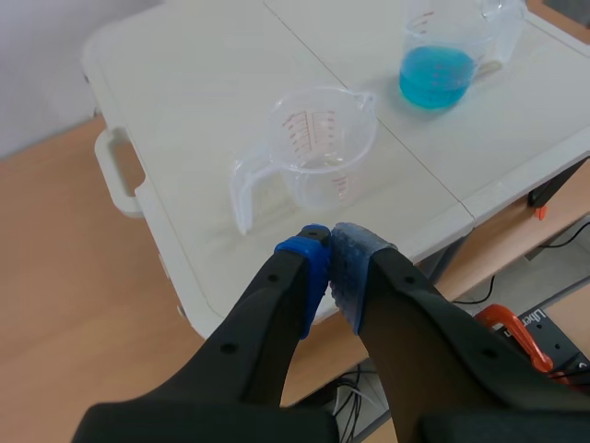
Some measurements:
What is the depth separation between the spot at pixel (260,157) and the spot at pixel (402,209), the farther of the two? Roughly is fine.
Around 5 cm.

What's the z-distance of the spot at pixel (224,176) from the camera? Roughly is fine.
Around 39 cm.

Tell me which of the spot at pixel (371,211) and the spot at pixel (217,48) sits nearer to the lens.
The spot at pixel (371,211).

